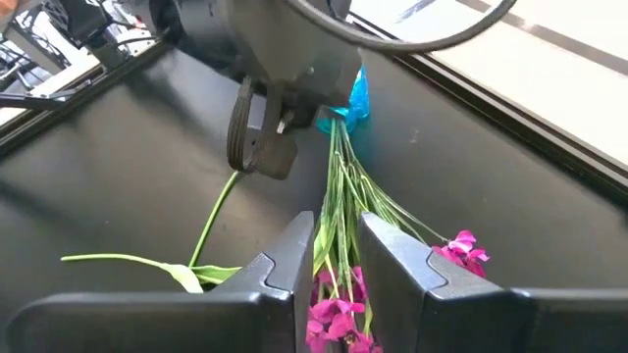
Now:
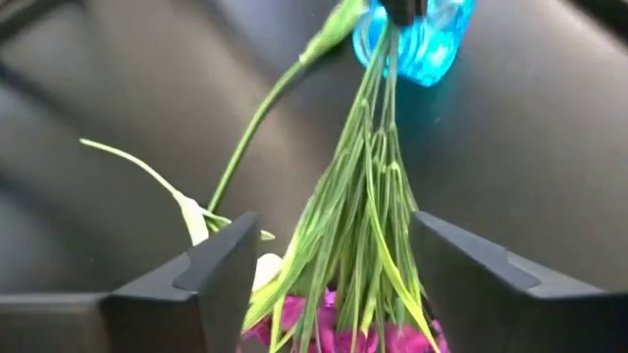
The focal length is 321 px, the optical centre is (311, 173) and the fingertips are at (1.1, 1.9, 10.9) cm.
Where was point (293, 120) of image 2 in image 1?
[251, 194]
